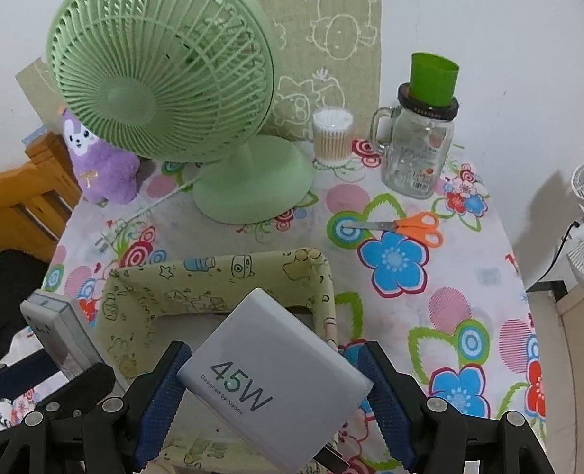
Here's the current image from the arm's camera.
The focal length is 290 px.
How much distance lies between the spot at pixel x=131, y=400 and the spot at pixel x=404, y=472, point to point? Measure in cm. 25.3 cm
How much distance lies between the spot at pixel x=395, y=428 and the spot at pixel x=268, y=415, point to point? Measure in cm. 4.1 cm
How much distance lies between the spot at pixel x=96, y=51 and the spot at pixel x=382, y=62, point to point? Measure in cm. 35.7 cm
How much larger is the depth of the spot at pixel x=382, y=62 than that of the spot at pixel x=404, y=472? Measure in cm. 16.7 cm
Is distance camera to the spot at pixel x=395, y=428 smaller than 10 cm? yes
From the camera's point of view, is the spot at pixel x=96, y=51 or the spot at pixel x=131, y=400 farther away? the spot at pixel x=96, y=51
Identify whichever of the spot at pixel x=268, y=415 and the spot at pixel x=256, y=279 lies farther from the camera. the spot at pixel x=256, y=279
